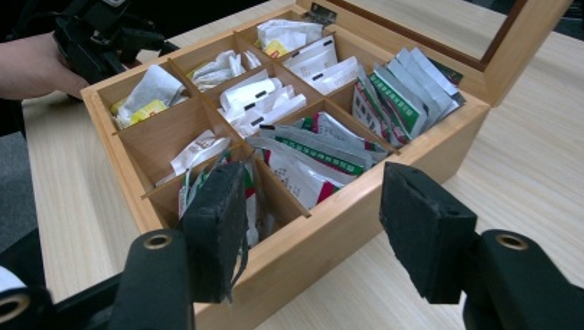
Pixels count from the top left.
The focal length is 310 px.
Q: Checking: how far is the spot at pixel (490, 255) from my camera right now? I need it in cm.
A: 6.4 centimetres.
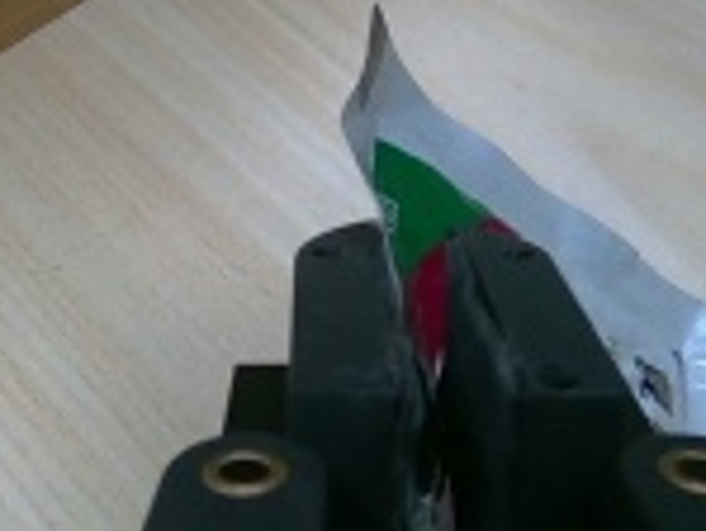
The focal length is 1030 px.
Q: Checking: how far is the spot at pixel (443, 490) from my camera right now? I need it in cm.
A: 8.9 centimetres.
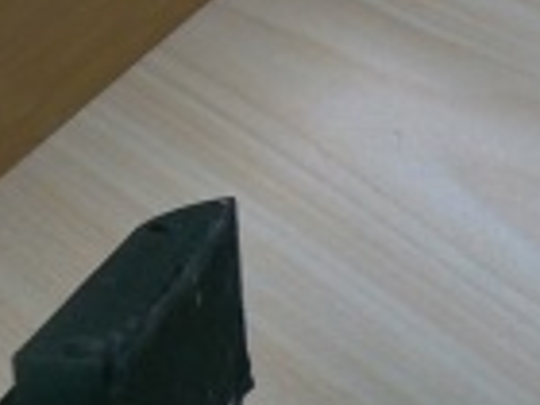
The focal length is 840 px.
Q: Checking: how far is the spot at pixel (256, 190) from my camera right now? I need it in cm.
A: 18.5 centimetres.
